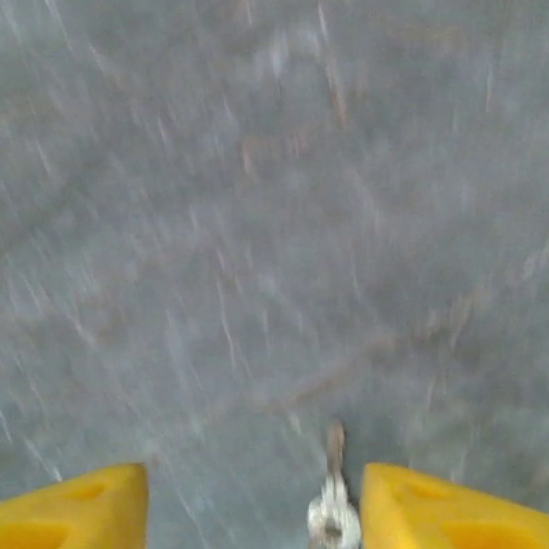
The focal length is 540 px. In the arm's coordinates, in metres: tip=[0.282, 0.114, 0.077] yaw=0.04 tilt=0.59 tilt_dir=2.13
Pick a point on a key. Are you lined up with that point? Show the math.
Key: pixel (334, 519)
Spot straight below the gripper: (327, 422)
Gap right in the image ≈ 0.002 m
Gap up in the image ≈ -0.026 m
Image right, in the arm's axes = (cos(yaw), sin(yaw)) = (cos(0.04), sin(0.04)) = (0.999, 0.040)
Image up, in the arm's axes = (-sin(yaw), cos(yaw)) = (-0.040, 0.999)
Move = gap right × image right + gap up × image up = 0.002 × (0.999, 0.040) + (-0.026) × (-0.040, 0.999) = (0.003, -0.026) m
Goal = tip + move = (0.282, 0.114) + (0.003, -0.026) = (0.285, 0.088) m
Length of the move = √(0.003² + (-0.026)²) = 0.026 m
Lined up (within 0.02 m)? 0.026 ≥ 0.02, so no
